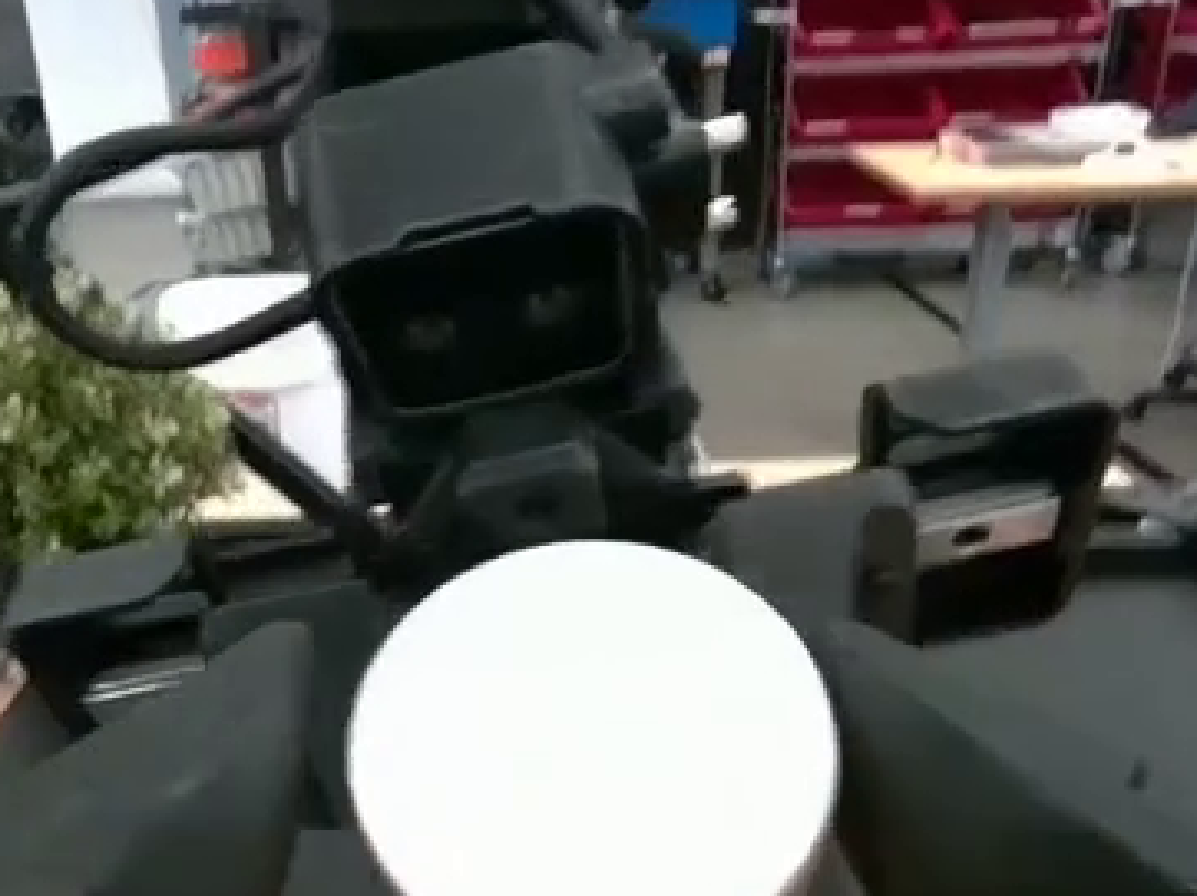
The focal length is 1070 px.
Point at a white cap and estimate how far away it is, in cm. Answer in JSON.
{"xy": [596, 752], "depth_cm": 8.9}
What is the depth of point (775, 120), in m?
4.06
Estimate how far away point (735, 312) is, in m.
4.06
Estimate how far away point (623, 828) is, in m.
0.09
